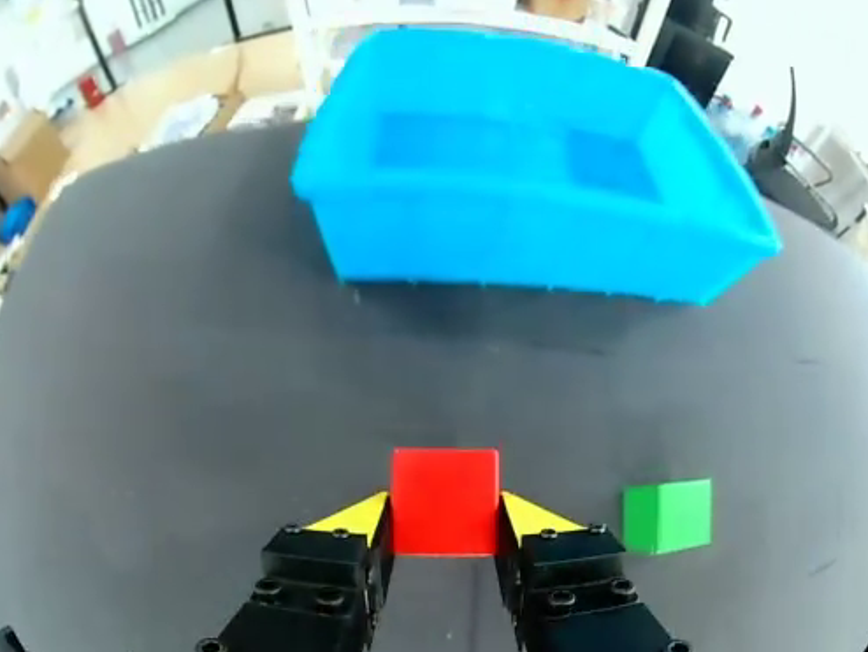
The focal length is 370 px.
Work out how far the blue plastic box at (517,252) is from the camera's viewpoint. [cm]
It's 15.8 cm away.
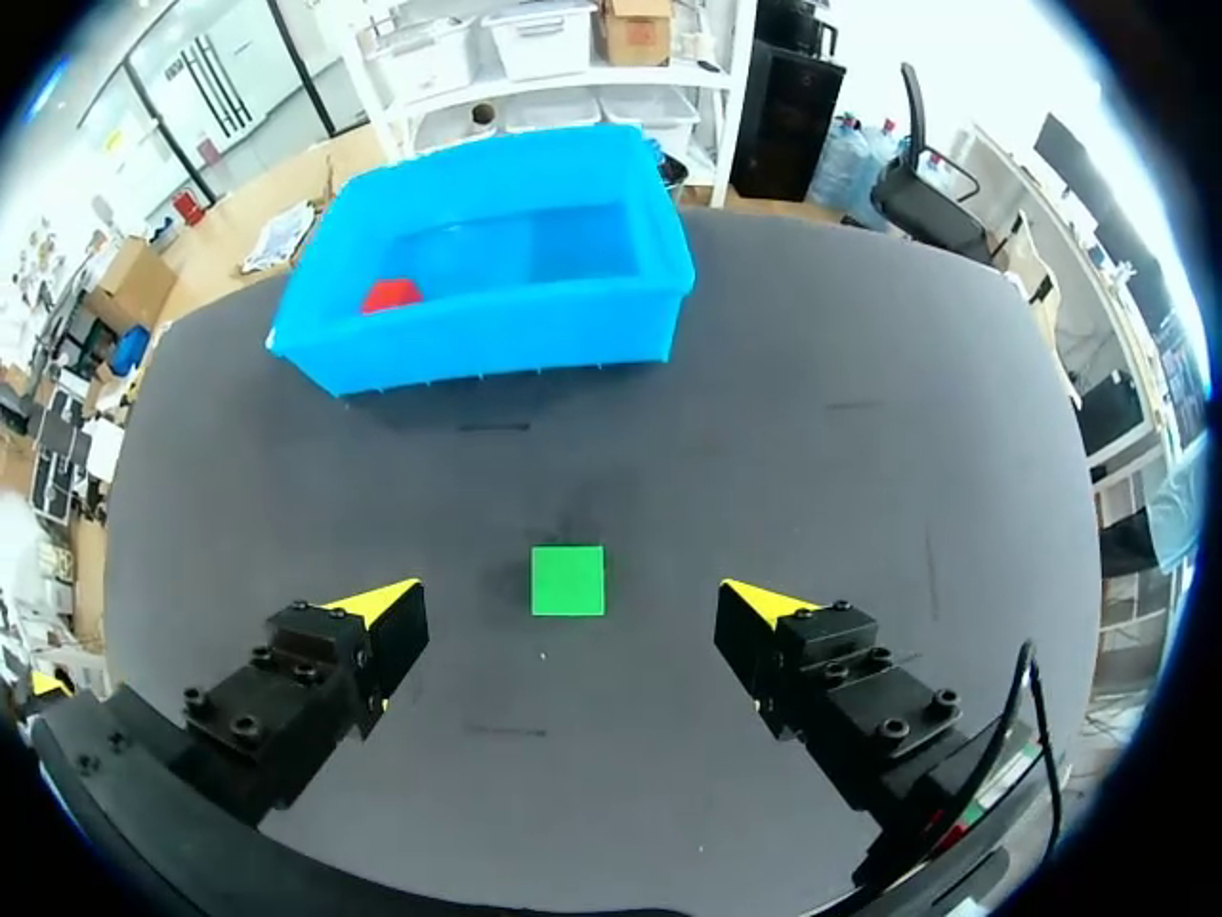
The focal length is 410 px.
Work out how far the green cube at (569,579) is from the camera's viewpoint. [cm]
It's 15.7 cm away.
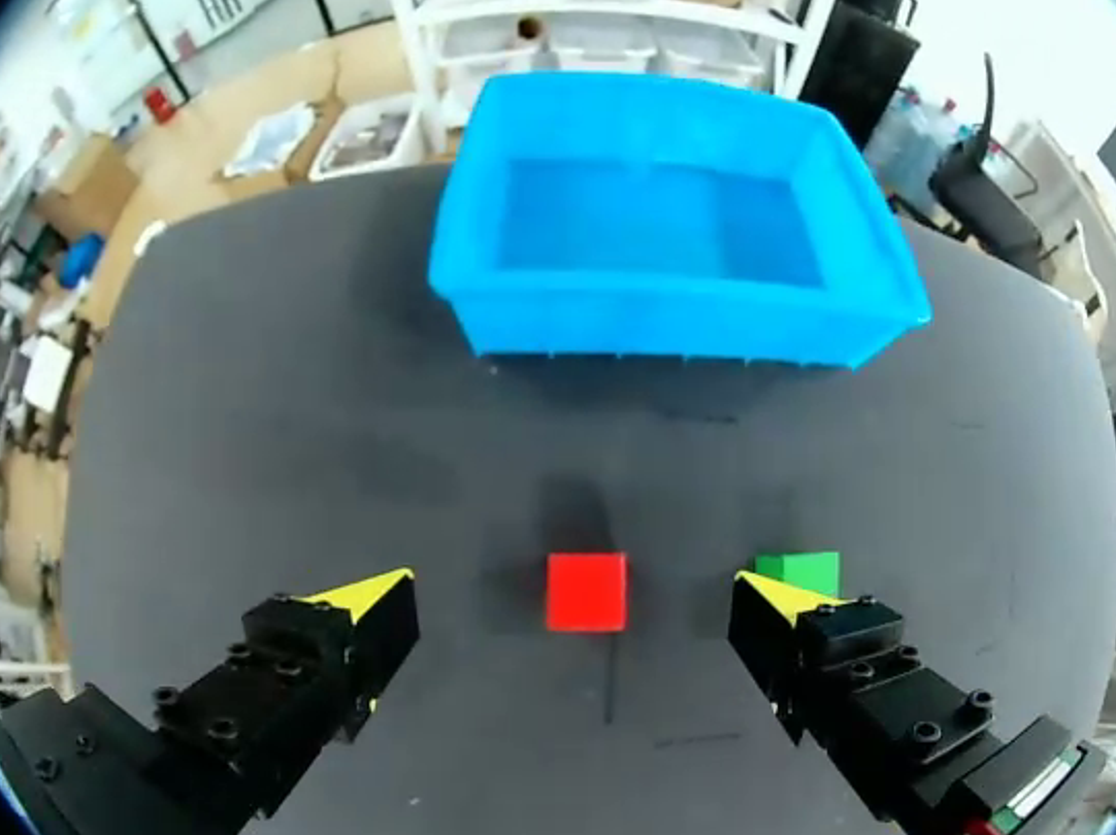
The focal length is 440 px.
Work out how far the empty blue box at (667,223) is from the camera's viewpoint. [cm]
It's 24.7 cm away.
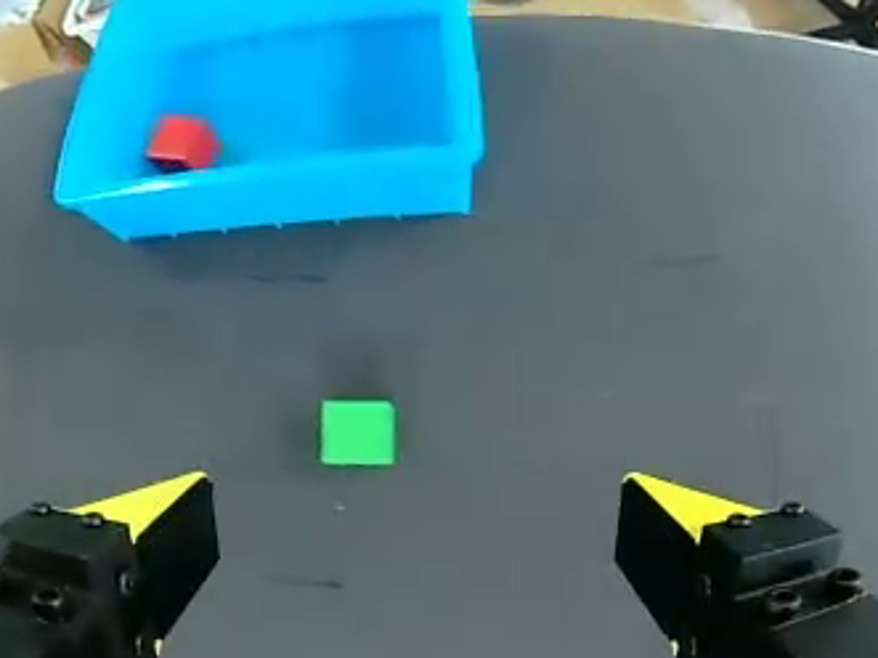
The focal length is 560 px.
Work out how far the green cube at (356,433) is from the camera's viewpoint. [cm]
It's 24.3 cm away.
